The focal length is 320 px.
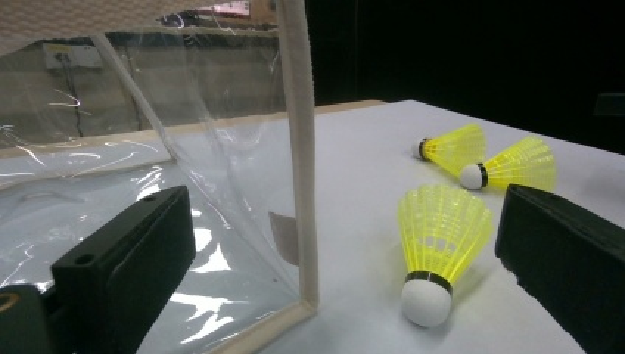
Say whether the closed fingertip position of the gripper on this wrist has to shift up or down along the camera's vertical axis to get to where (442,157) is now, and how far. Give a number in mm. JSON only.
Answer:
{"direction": "up", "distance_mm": 30}

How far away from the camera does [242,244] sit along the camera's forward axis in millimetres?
234

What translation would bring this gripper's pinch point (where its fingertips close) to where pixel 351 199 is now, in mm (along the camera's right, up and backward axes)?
(27, -14, -192)

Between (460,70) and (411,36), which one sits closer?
(460,70)

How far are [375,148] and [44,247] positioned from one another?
0.357 m

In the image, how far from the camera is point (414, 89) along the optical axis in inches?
45.79

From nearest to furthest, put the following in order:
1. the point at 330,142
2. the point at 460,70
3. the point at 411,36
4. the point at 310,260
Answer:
the point at 310,260
the point at 330,142
the point at 460,70
the point at 411,36

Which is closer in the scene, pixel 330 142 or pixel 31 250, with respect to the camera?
pixel 31 250

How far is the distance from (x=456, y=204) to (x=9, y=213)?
0.330 m

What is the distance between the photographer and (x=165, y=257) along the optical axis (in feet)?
0.235

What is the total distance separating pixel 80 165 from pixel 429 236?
336 millimetres

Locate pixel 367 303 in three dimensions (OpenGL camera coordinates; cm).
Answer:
(3.3, -7.7, -19.5)

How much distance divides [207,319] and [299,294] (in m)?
0.053

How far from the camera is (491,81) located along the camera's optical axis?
91.3 cm

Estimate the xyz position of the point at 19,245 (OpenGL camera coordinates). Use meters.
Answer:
(-0.198, -0.046, -0.215)

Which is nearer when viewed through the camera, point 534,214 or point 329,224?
point 534,214

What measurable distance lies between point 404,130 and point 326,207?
0.284 meters

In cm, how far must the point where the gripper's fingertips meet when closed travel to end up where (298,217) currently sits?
5.3

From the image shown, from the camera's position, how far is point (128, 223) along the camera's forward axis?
6.6cm

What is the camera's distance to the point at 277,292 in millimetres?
195

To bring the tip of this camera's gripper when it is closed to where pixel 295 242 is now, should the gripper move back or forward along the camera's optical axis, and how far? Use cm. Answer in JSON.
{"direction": "forward", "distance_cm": 5.7}

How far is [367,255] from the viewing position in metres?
0.234

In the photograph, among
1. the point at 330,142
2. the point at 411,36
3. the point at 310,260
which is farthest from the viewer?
the point at 411,36

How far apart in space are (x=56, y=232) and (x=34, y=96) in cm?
98.2

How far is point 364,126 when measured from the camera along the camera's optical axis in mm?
524

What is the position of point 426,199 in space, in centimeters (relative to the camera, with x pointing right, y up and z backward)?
(7.6, -1.5, -21.3)

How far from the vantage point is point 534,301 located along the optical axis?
207 millimetres
